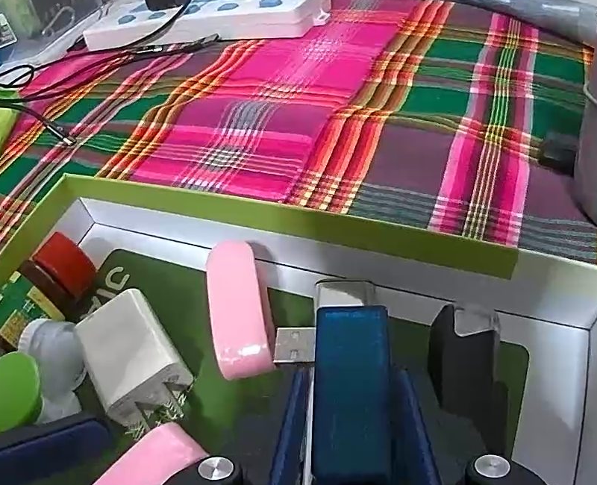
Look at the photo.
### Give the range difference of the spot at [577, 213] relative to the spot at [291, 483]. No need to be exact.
9 cm.

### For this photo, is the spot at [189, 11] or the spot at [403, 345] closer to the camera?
The spot at [403, 345].

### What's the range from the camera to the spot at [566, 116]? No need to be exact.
22 cm.

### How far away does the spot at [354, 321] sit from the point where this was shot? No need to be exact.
13 cm.

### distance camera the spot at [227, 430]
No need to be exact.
14 cm.

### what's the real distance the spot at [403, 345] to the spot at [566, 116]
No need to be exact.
17 cm.

